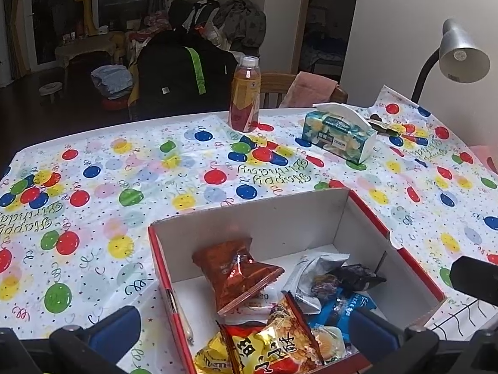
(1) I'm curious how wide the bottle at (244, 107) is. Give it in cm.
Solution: approximately 7 cm
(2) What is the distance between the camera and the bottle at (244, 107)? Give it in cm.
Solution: approximately 71 cm
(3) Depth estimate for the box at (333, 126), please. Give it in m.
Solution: approximately 0.68 m
